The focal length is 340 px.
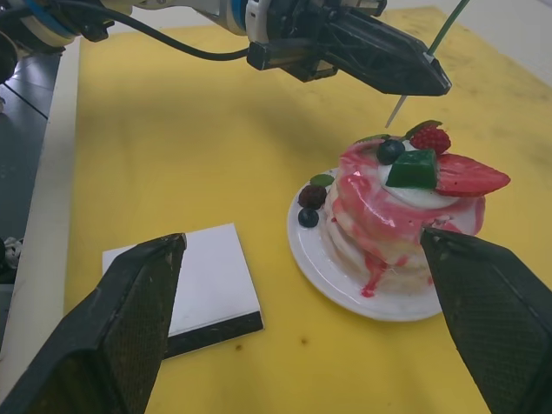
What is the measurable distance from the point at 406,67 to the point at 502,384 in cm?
15.5

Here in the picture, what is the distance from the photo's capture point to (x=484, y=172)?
0.536 ft

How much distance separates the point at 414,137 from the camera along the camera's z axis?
183 millimetres

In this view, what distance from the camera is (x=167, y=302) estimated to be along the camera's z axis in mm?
89

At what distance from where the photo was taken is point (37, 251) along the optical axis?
0.764 ft

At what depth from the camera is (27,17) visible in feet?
0.763

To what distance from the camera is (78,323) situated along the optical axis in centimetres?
6.0

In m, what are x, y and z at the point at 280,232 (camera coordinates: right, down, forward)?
(0.003, 0.018, 0.244)

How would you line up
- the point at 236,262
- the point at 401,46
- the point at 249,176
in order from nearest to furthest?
the point at 401,46
the point at 236,262
the point at 249,176

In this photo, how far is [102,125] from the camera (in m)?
0.310

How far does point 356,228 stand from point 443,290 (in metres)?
0.096

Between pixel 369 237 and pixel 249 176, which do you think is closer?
pixel 369 237

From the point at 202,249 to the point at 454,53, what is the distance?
16.43 inches

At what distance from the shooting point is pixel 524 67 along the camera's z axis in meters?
0.449

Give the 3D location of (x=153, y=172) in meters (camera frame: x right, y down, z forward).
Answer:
(-0.098, -0.027, 0.274)

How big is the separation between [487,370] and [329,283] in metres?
0.136

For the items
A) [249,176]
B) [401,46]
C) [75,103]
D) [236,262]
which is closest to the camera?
[401,46]

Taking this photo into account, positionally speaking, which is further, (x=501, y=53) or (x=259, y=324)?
(x=501, y=53)

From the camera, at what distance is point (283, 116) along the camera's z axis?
0.329m

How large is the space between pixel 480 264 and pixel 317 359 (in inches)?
5.50

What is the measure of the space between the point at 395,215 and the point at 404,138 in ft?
0.152

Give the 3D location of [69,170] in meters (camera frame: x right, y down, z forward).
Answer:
(-0.172, -0.031, 0.283)
